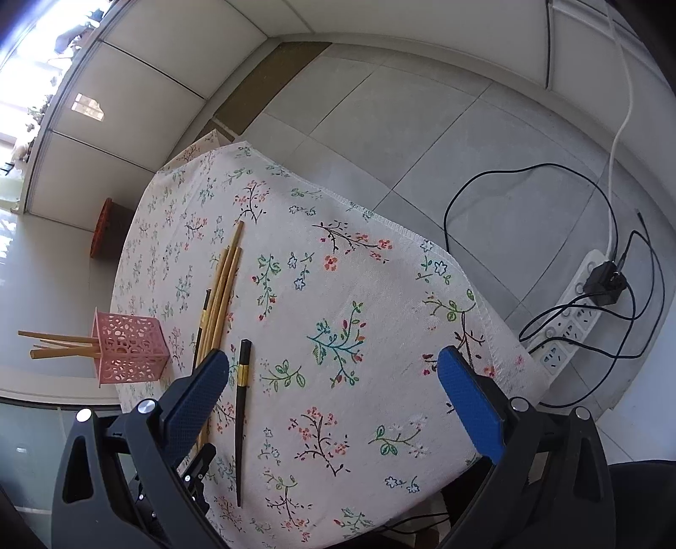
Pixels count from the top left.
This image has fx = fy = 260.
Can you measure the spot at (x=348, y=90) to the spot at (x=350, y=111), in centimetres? Approx. 9.2 centimetres.
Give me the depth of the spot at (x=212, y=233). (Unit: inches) Approx. 10.4 inches.
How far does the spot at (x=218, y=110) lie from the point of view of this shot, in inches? Approx. 36.4 inches.
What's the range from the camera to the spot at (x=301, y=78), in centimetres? Approx. 66.8 centimetres.
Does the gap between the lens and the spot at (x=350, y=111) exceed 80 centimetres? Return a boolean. False
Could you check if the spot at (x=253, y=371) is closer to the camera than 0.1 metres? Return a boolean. False
